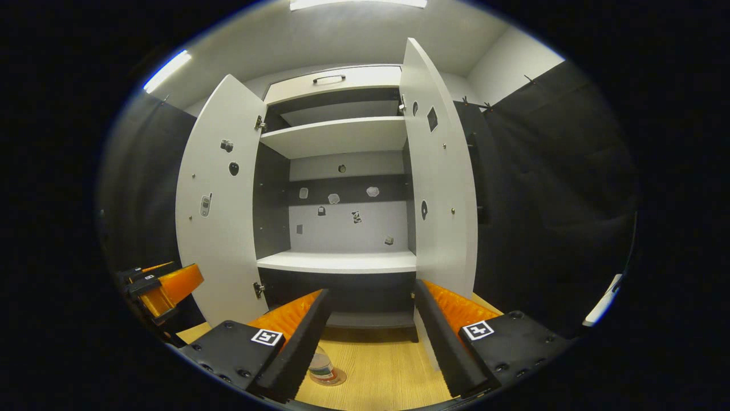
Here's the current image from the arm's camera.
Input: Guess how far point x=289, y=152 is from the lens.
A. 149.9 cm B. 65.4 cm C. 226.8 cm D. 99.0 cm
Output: B.
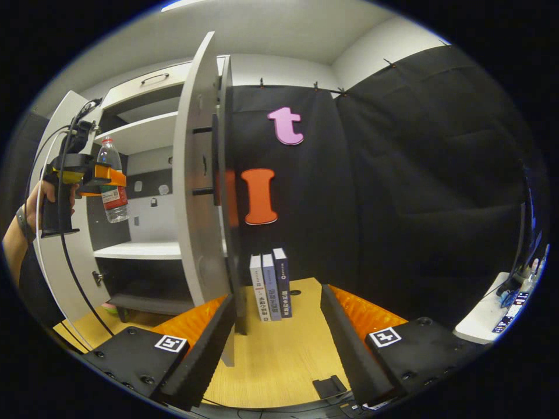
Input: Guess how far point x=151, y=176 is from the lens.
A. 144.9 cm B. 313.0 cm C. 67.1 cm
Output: C.
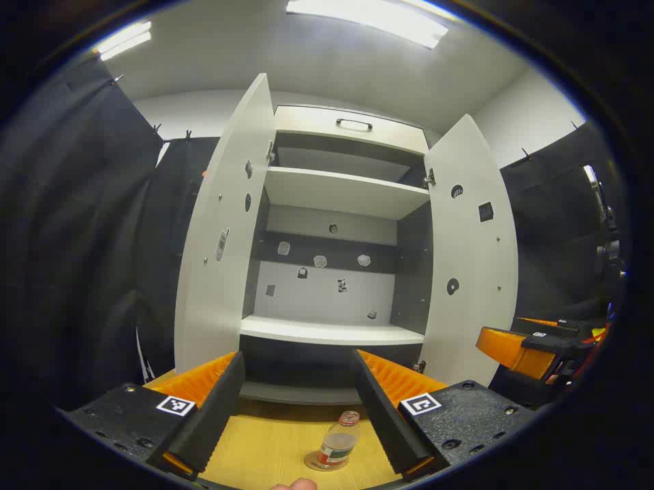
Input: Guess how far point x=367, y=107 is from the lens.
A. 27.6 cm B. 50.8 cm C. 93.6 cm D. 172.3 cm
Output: D.
